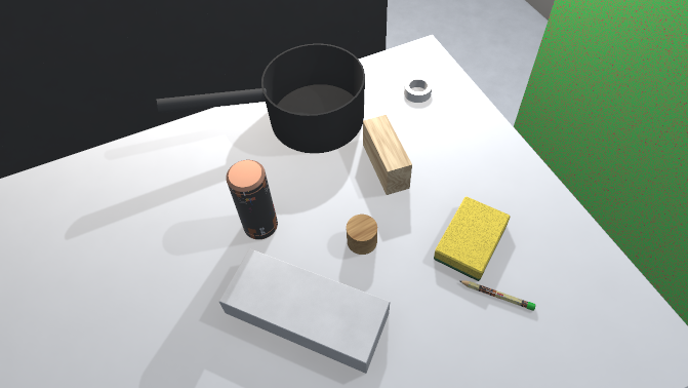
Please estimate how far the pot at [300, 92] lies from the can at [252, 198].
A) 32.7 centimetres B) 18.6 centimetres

A)

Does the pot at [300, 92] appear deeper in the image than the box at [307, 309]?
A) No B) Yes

B)

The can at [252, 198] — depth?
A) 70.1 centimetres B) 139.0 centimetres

A)

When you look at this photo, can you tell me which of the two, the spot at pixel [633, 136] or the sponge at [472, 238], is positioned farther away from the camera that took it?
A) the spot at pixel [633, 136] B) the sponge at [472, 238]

A)

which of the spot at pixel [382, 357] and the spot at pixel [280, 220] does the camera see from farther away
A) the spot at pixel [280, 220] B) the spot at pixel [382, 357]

A)

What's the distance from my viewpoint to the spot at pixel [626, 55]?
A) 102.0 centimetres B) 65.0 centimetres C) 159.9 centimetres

A)

